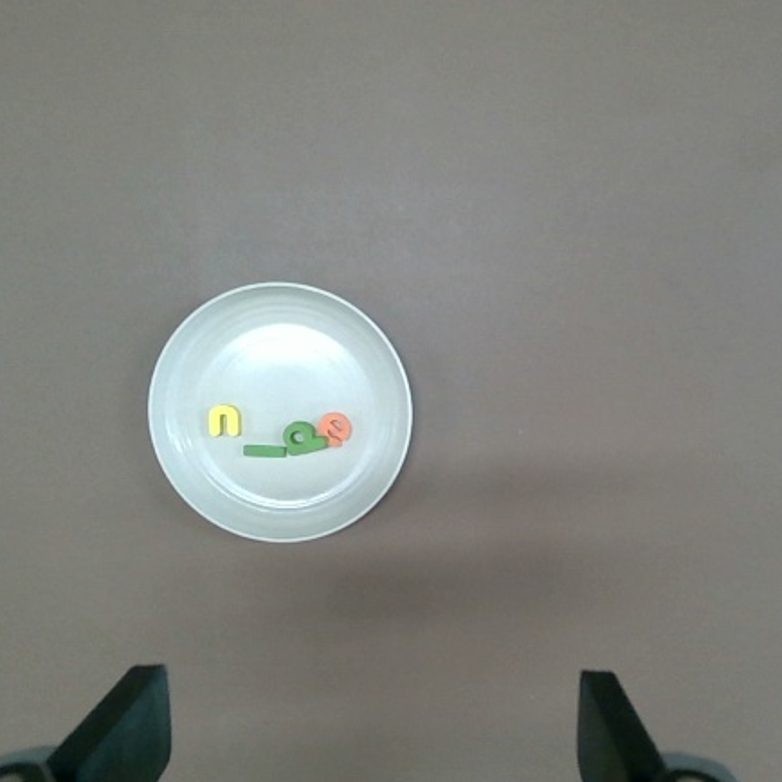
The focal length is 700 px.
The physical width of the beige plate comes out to 7.8 inches.
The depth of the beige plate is 21.4 inches.
